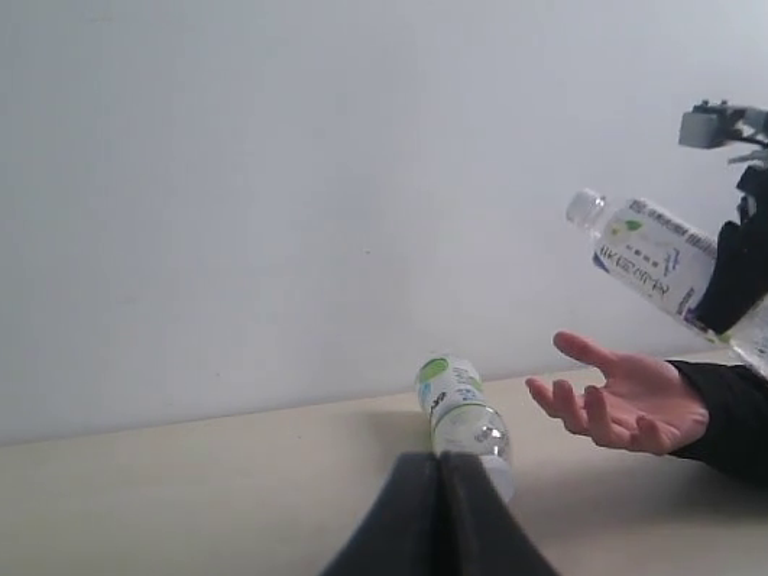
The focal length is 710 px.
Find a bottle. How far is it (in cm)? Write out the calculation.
Position in the image: (668, 252)
Edge pixels: (672, 316), (715, 251)
Size in the image = √((715 − 672)² + (316 − 251)²) = 78 px
Physical size ≈ 4.7 cm
Depth = focal length × physical size ÷ size in the image = 710 × 4.7 ÷ 78 = 42.8 cm
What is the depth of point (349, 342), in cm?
76.2
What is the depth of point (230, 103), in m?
0.63
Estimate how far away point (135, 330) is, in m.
0.66
